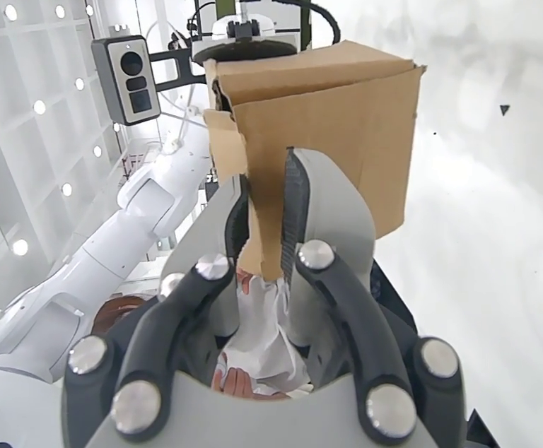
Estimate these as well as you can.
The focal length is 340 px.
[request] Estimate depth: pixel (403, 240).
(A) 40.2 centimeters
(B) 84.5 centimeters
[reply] A
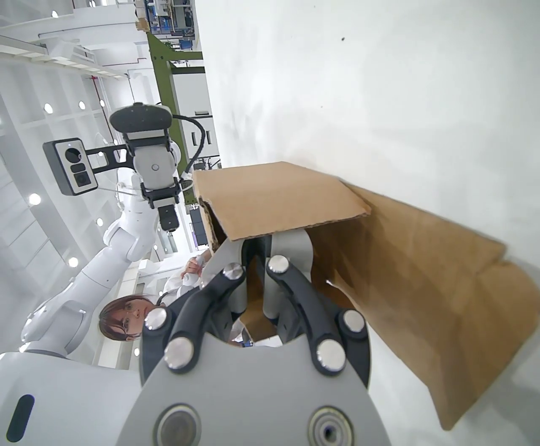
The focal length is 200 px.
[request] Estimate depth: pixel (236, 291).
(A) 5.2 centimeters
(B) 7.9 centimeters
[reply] B
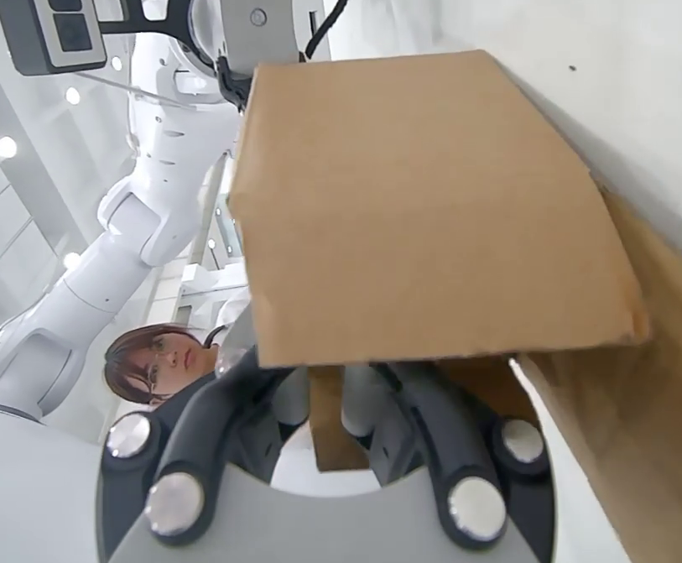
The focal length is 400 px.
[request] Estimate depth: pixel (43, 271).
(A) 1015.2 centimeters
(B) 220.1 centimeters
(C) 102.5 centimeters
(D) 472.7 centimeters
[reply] D
